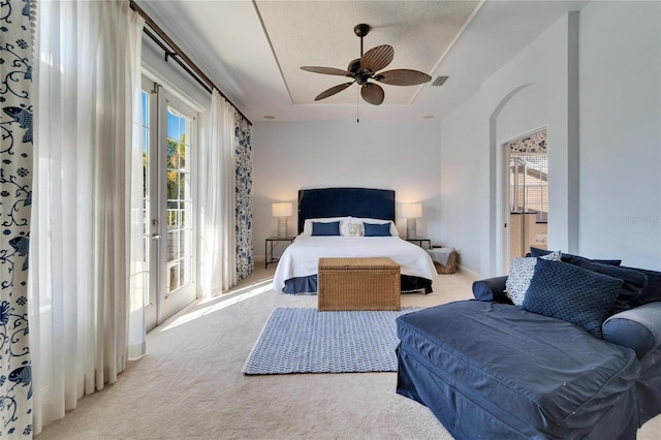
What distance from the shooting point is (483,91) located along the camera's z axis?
379cm

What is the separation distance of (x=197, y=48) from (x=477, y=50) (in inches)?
117

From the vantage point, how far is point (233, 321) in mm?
2795

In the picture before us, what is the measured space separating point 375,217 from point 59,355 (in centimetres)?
469

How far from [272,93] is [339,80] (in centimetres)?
107

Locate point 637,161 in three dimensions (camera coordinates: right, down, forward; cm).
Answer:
(221, -42, 199)

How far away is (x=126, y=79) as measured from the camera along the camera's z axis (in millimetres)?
1903

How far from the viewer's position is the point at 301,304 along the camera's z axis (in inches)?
129

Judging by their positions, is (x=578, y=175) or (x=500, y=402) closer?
(x=500, y=402)

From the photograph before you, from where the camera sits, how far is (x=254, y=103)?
179 inches

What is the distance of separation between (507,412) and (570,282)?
98 cm

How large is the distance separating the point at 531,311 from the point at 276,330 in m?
2.01

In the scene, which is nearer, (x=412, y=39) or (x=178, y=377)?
(x=178, y=377)

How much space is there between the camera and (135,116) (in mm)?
2059

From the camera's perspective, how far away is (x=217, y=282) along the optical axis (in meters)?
3.57

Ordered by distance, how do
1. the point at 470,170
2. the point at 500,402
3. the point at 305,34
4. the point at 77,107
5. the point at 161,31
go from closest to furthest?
the point at 500,402 < the point at 77,107 < the point at 161,31 < the point at 305,34 < the point at 470,170

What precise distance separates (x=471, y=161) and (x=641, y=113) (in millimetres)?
2486

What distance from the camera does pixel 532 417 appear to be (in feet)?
3.30

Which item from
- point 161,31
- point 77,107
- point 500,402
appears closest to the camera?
point 500,402

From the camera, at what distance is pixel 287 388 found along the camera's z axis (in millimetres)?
1754

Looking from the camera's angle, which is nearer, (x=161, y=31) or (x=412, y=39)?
(x=161, y=31)

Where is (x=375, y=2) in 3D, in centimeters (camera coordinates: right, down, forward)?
(37, -179, 227)

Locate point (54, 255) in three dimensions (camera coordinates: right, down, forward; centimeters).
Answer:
(-144, 19, 144)
